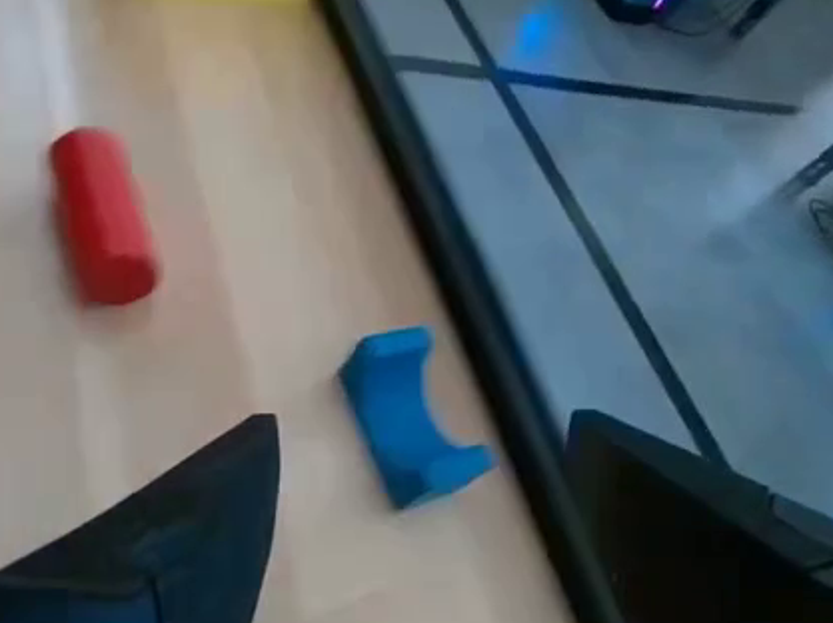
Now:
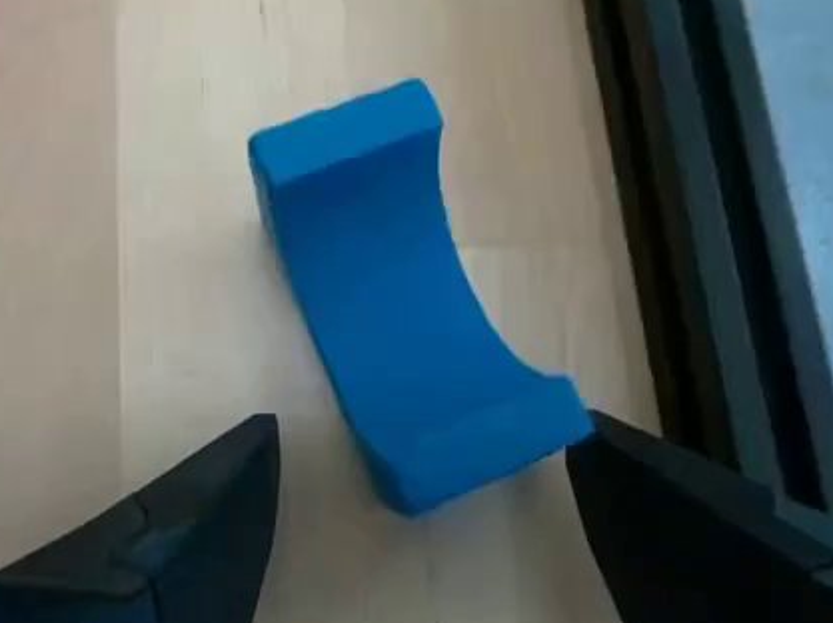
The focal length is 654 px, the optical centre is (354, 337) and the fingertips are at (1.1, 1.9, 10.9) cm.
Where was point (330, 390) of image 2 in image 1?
[370, 456]
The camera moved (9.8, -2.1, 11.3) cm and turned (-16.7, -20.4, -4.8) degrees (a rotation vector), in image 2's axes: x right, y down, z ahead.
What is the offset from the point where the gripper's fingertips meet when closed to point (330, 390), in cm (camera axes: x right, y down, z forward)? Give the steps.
In image 1: (370, 456)
Lens distortion: small
Without the rotation = (370, 456) rotated by (16.7, 20.4, 4.8) degrees = (613, 275)
Disparity in x = 613 - 330 = 283 px
Pixels from centre = 613 - 354 = 259 px
Depth = (focal length · move right - pixels from centre · move ahead) / disparity = (654 · 9.8 - 259 · 11.3) / 283 = (6409.2 - 2926.7) / 283 = 3482.5 / 283 = 12.3 cm
Right of the camera = (x - centre x) · depth / focal length = (330 - 354) · 12.3 / 654 = -0.5 cm
Down from the camera = (y - centre y) · depth / focal length = (390 - 337) · 12.3 / 654 = 1.0 cm
Offset = (right, down, depth) - fingertips = (-0.5, 1.0, 12.3) - (1.1, 1.9, 10.9) = (-1.6, -0.9, 1.4) cm
Between the fingers? no
